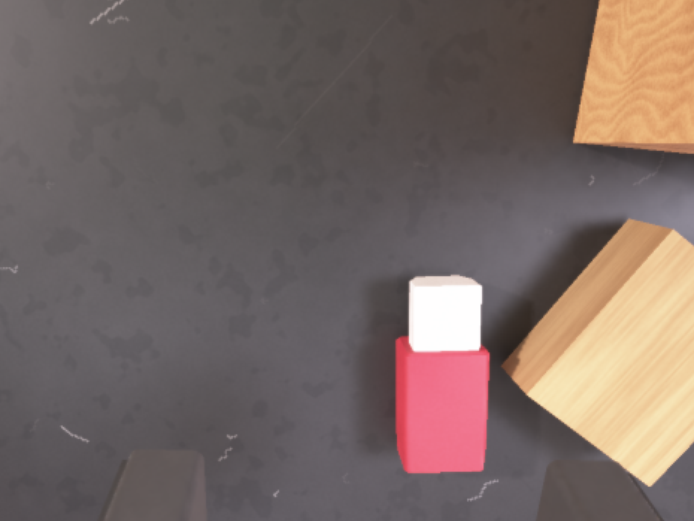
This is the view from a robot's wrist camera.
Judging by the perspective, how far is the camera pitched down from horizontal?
79 deg.
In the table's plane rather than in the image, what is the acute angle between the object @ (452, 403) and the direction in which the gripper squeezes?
87 deg.
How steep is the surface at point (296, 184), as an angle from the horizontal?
0 deg.
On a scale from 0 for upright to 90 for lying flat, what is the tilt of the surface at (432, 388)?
90 deg.
